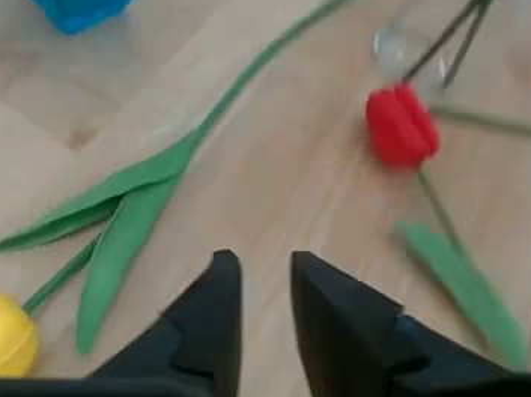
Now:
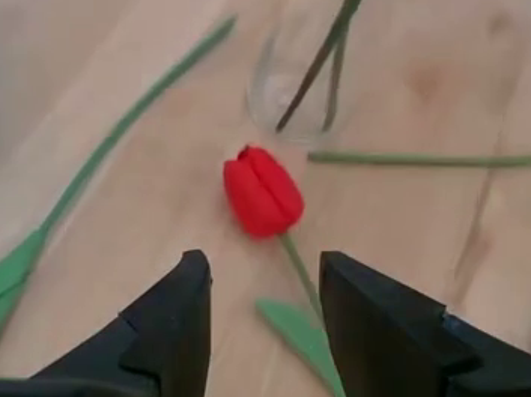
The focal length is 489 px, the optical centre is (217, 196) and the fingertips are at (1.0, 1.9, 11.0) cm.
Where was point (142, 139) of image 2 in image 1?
[281, 71]
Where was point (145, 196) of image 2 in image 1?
[286, 120]
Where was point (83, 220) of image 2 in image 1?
[232, 131]
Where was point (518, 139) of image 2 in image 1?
out of view
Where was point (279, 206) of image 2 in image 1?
[425, 137]
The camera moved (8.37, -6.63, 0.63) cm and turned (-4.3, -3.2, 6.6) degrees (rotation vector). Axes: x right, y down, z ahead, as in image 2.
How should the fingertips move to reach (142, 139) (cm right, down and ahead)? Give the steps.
Match in image 1: (281, 71)
Lens distortion: small
With the camera's turn undone = (281, 71) rotated by (4.3, 3.2, -6.6) degrees = (293, 22)
Parallax in x = 293 - 142 = 151 px
Pixels from centre = 293 - 217 = 76 px
Depth = (focal length * move right - pixels from centre * move ahead) / parallax = (489 * 8.37 - 76 * 0.63) / 151 = (4092.93 - 47.88) / 151 = 4045.05 / 151 = 26.8 cm
Right of the camera = (x - centre x) * depth / focal length = (142 - 217) * 26.8 / 489 = -4.1 cm
Down from the camera = (y - centre y) * depth / focal length = (139 - 196) * 26.8 / 489 = -3.1 cm
From the fingertips = (right, down, depth) - fingertips = (-4.1, -3.1, 26.8) - (1.0, 1.9, 11.0) = (-5.1, -5.0, 15.8) cm
Would the fingertips close on that exact spot? no
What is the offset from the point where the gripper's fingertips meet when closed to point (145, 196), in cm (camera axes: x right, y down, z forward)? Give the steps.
Match in image 1: (286, 120)
Lens distortion: small
With the camera's turn undone = (286, 120) rotated by (4.3, 3.2, -6.6) degrees = (304, 72)
Parallax in x = 304 - 145 = 159 px
Pixels from centre = 304 - 217 = 87 px
Depth = (focal length * move right - pixels from centre * move ahead) / parallax = (489 * 8.37 - 87 * 0.63) / 159 = (4092.93 - 54.81) / 159 = 4038.12 / 159 = 25.4 cm
Right of the camera = (x - centre x) * depth / focal length = (145 - 217) * 25.4 / 489 = -3.7 cm
Down from the camera = (y - centre y) * depth / focal length = (196 - 196) * 25.4 / 489 = 0.0 cm
From the fingertips = (right, down, depth) - fingertips = (-3.7, 0.0, 25.4) - (1.0, 1.9, 11.0) = (-4.7, -1.9, 14.4) cm
Would the fingertips close on that exact spot? no
